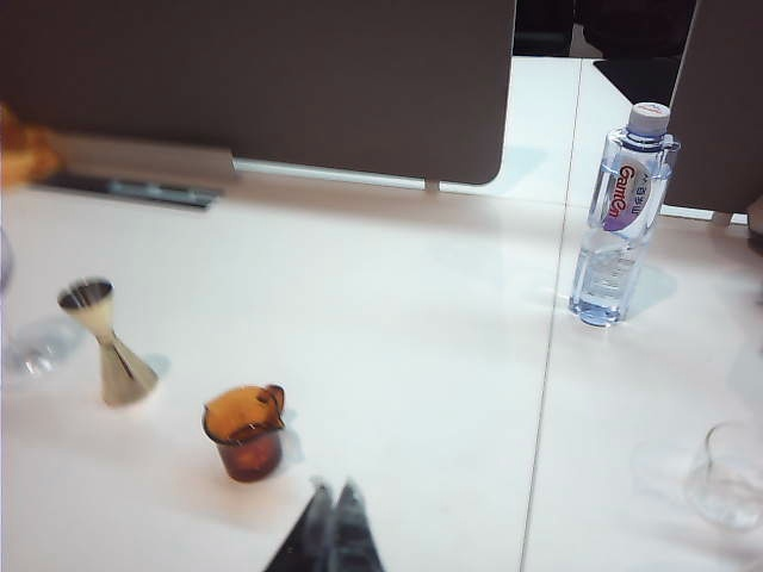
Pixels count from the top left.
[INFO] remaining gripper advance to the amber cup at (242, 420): 26.8 cm
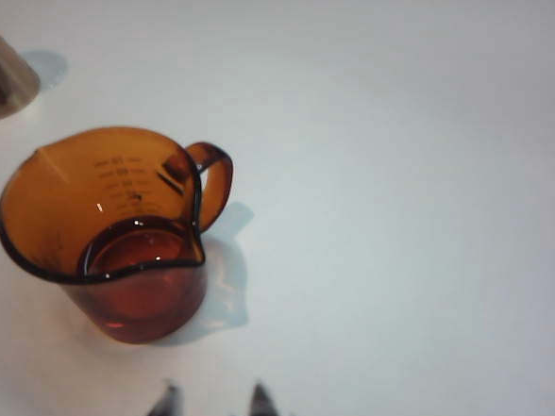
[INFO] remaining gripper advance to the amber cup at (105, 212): 8.0 cm
